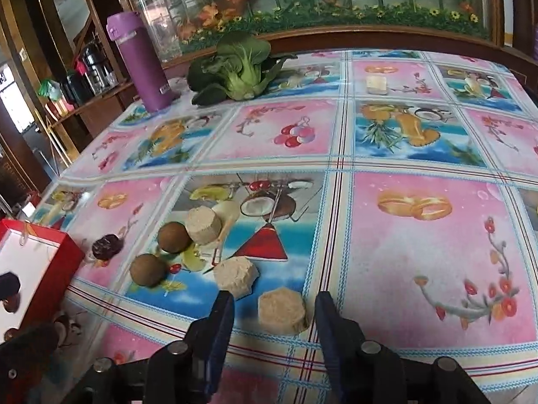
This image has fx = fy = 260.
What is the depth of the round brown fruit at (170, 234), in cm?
17.9
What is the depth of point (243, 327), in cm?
13.1
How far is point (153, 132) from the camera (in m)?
0.346
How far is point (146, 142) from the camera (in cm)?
32.8
